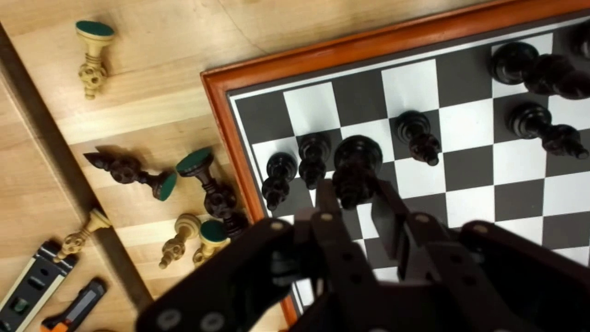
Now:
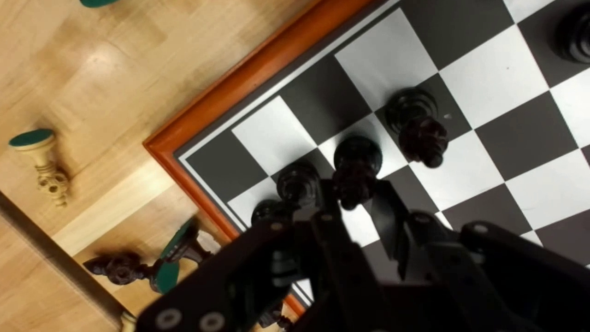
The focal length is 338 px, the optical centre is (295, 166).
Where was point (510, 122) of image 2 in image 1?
[464, 156]
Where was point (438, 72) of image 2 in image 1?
[438, 108]
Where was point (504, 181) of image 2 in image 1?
[445, 192]
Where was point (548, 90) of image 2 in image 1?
[492, 144]
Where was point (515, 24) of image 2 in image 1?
[492, 98]
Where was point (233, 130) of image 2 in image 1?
[284, 93]
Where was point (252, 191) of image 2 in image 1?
[276, 142]
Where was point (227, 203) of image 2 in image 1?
[252, 145]
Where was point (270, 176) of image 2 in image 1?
[295, 136]
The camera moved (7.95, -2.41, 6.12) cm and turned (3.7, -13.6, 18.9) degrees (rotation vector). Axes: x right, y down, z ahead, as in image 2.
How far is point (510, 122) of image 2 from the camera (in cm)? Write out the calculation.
In image 1: (464, 156)
Lens distortion: small
Without the rotation = (464, 156) rotated by (-3.7, 13.6, -18.9) degrees = (566, 100)
Shift in x = 566 − 510 = 56 px
Pixels from centre = 566 − 295 = 271 px
Depth = (focal length × move right − pixels from centre × move ahead) / shift = (338 × 7.95 − 271 × 6.12) / 56 = (2687.1 − 1658.52) / 56 = 1028.58 / 56 = 18.4 cm
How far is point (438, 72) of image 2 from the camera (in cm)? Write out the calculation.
In image 1: (438, 108)
Lens distortion: small
Without the rotation = (438, 108) rotated by (-3.7, 13.6, -18.9) degrees = (513, 61)
Shift in x = 513 − 438 = 75 px
Pixels from centre = 513 − 295 = 218 px
Depth = (focal length × move right − pixels from centre × move ahead) / shift = (338 × 7.95 − 218 × 6.12) / 75 = (2687.1 − 1334.16) / 75 = 1352.94 / 75 = 18.0 cm
